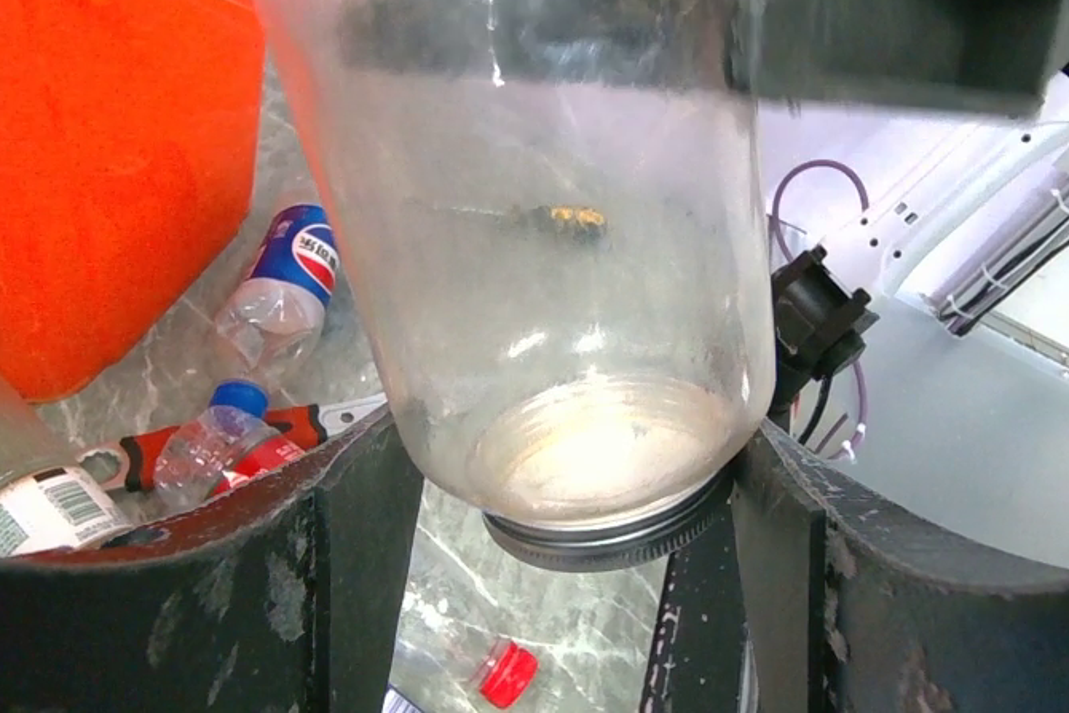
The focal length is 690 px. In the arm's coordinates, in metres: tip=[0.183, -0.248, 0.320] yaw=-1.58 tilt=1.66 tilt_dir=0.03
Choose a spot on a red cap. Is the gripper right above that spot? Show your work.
Red cap: pixel (508, 680)
Where the gripper would land: (579, 415)
Error right in the picture ≈ 0.046 m (as if seen from straight overhead; perspective puts the point's pixel left of the landing spot)
Error up in the picture ≈ 0.033 m (as if seen from straight overhead; perspective puts the point's pixel below the landing spot)
Picture right, in the arm's axes = (cos(yaw), sin(yaw)) = (cos(-1.58), sin(-1.58)) = (-0.009, -1.000)
Picture up, in the arm's axes = (-sin(yaw), cos(yaw)) = (1.000, -0.009)
Move = error right · picture right + error up · picture up = 0.046 · (-0.009, -1.000) + 0.033 · (1.000, -0.009) = (0.033, -0.046) m
New position = tip + move = (0.183, -0.248) + (0.033, -0.046) = (0.216, -0.294) m
Length of the move = √(0.033² + (-0.046)²) = 0.057 m
Lined up (within 0.02 m)? 0.057 ≥ 0.02, so no
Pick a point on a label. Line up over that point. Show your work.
Label: pixel (53, 512)
Where the gripper would land: (579, 415)
Error right in the picture ≈ -0.186 m
Error up in the picture ≈ 0.071 m (as if seen from straight overhead; perspective puts the point's pixel below the landing spot)
Picture right, in the arm's axes = (cos(yaw), sin(yaw)) = (cos(-1.58), sin(-1.58)) = (-0.009, -1.000)
Picture up, in the arm's axes = (-sin(yaw), cos(yaw)) = (1.000, -0.009)
Move = error right · picture right + error up · picture up = -0.186 · (-0.009, -1.000) + 0.071 · (1.000, -0.009) = (0.073, 0.185) m
New position = tip + move = (0.183, -0.248) + (0.073, 0.185) = (0.256, -0.063) m
Length of the move = √(0.073² + 0.185²) = 0.199 m
Lined up already (within 0.02 m)? 0.199 ≥ 0.02, so no
